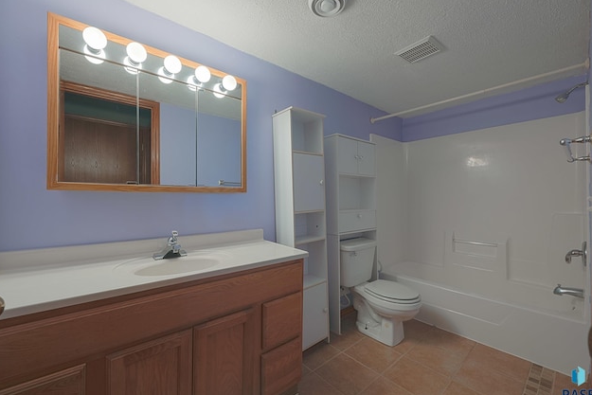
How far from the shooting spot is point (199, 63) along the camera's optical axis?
1526mm

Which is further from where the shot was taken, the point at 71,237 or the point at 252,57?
the point at 252,57

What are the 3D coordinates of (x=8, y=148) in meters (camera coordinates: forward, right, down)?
(1.01, -1.24, -0.21)

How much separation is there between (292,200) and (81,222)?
1173mm

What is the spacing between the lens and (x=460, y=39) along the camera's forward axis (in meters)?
1.61

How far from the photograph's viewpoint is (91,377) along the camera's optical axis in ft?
2.60

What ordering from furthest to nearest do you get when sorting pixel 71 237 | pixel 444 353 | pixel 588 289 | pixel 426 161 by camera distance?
pixel 426 161 → pixel 444 353 → pixel 588 289 → pixel 71 237

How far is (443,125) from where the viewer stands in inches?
113

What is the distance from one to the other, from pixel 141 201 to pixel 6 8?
967 mm

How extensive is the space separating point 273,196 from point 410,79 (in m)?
1.62

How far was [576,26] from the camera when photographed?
58.2 inches

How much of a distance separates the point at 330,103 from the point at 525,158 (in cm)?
195

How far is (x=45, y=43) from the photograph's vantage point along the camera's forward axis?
3.58ft

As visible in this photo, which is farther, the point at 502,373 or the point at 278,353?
the point at 502,373

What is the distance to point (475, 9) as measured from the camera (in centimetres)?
136

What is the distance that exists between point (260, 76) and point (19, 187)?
4.97 ft

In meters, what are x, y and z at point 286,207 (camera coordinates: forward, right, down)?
(1.78, -0.07, 0.08)

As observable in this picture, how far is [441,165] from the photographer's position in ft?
9.37

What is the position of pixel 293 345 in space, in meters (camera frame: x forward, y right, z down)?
(1.34, -0.02, 0.83)

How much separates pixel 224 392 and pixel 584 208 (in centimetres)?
294

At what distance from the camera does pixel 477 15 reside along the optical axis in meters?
1.40

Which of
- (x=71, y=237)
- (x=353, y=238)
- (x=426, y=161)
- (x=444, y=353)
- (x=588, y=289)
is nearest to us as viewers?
(x=71, y=237)

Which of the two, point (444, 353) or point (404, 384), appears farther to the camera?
point (444, 353)
